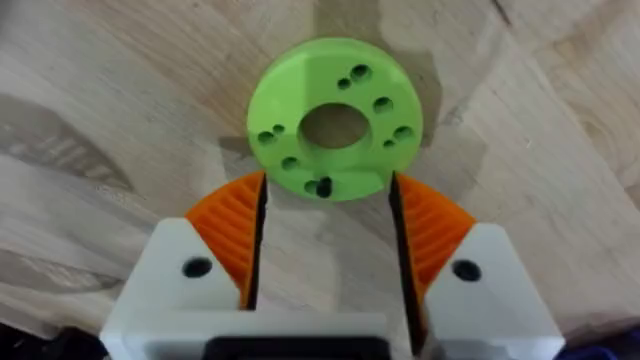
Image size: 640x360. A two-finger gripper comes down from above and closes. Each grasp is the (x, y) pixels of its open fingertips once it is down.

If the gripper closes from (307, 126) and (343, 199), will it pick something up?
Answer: No

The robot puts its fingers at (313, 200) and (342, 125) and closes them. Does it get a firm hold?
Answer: Yes

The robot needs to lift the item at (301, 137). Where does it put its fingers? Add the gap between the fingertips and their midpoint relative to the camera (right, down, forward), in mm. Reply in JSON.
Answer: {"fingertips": [[231, 119], [330, 118]], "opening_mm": 53, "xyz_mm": [-23, -30, 195]}

